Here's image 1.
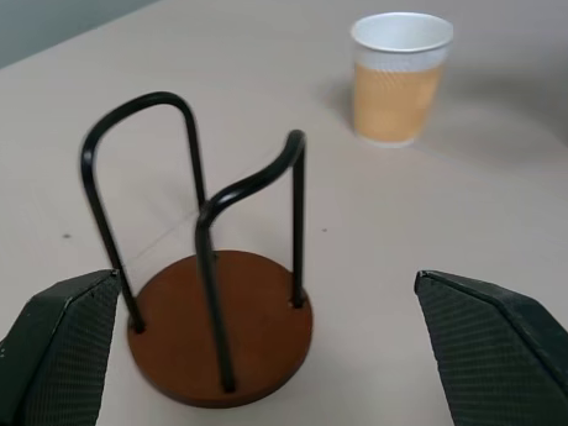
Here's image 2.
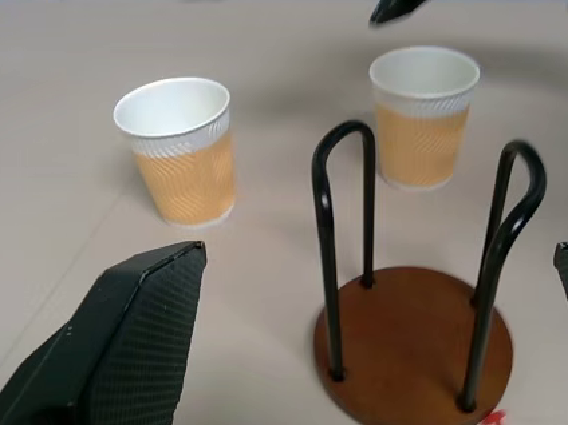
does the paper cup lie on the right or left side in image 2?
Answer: Left.
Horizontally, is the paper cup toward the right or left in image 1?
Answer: Right.
